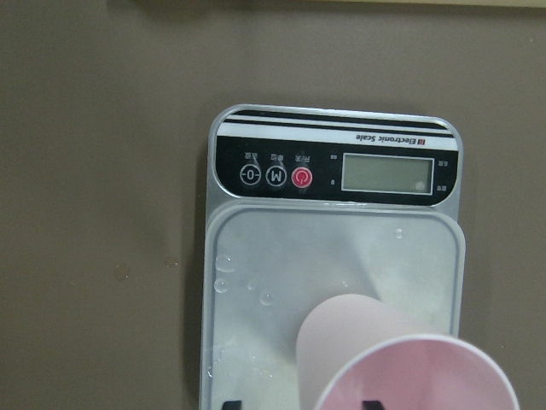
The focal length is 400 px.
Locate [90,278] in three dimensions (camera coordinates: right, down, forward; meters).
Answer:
(-0.111, 0.043, 0.239)

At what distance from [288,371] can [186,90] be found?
6.71 inches

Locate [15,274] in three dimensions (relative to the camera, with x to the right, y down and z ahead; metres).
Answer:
(-0.153, 0.040, 0.235)

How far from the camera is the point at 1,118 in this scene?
0.744ft

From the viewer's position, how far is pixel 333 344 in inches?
6.44

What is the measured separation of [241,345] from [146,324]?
0.225 feet

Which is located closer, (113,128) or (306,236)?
(306,236)

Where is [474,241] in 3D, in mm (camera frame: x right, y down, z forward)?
(133, 22, 261)

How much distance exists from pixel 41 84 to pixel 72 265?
107 mm

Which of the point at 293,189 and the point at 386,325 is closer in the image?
the point at 386,325

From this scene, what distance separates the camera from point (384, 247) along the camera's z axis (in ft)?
0.708

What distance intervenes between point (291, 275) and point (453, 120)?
14.5 cm

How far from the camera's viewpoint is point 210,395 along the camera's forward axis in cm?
21.3

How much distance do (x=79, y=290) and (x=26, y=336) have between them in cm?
4.2

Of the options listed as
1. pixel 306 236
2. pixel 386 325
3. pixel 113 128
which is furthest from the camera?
pixel 113 128

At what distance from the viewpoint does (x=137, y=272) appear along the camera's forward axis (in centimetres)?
24.2

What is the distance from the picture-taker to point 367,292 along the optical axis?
0.710ft

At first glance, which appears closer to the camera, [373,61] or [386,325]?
[386,325]

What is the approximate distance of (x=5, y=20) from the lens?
222 millimetres

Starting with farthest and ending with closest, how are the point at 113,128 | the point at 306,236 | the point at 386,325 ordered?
1. the point at 113,128
2. the point at 306,236
3. the point at 386,325

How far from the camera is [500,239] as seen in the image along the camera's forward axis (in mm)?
263

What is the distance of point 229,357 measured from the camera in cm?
21.3

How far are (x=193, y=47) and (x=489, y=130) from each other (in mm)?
193
